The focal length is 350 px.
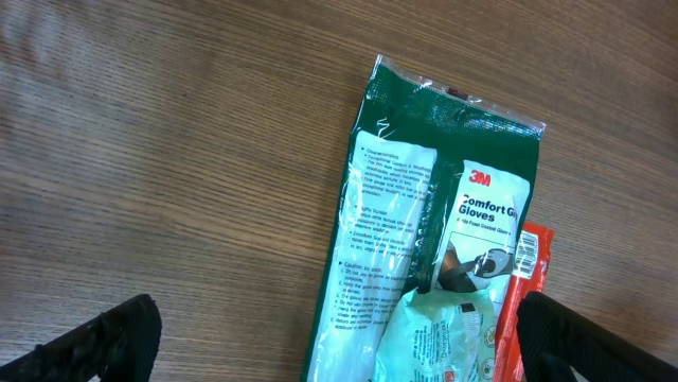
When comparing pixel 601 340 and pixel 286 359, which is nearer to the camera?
pixel 601 340

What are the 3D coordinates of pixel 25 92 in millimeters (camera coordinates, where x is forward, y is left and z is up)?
(167, 155, 49)

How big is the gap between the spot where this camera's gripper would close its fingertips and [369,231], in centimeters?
10.5

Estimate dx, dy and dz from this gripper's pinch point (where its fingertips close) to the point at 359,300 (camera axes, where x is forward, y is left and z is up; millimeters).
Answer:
(102, -11, -29)

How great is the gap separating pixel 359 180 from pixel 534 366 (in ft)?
0.430

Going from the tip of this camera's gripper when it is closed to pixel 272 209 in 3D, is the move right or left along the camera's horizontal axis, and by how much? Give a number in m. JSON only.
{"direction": "left", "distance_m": 0.039}

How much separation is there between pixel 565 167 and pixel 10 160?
0.341 metres

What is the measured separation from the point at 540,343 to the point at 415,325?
0.105 meters

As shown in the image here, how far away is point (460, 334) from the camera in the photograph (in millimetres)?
188

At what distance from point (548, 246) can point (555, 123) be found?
91 millimetres

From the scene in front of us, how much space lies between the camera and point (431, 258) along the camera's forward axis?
0.214 metres

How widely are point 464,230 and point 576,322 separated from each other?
0.484 ft

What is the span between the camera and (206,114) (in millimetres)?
190

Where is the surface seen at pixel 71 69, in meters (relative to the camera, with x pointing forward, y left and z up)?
(0.172, 0.137, 0.062)

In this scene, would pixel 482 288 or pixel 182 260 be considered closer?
pixel 182 260

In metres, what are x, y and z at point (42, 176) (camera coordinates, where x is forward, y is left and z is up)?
(0.170, 0.149, 0.008)

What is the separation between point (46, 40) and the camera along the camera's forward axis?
169 mm

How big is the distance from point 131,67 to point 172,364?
16.1cm

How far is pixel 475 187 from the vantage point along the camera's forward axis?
8.56 inches

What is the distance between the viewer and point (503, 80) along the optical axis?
0.240 m

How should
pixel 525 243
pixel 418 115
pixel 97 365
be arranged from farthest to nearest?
pixel 525 243
pixel 418 115
pixel 97 365

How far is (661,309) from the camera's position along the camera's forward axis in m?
0.288

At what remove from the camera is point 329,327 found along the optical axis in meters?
0.193

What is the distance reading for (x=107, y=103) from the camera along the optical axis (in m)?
0.177

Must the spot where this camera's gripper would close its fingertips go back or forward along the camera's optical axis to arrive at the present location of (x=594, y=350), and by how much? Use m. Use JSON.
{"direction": "back", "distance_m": 0.031}

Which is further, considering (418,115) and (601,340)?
(418,115)

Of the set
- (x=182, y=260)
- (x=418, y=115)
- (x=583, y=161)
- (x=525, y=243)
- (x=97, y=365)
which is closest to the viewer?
(x=97, y=365)
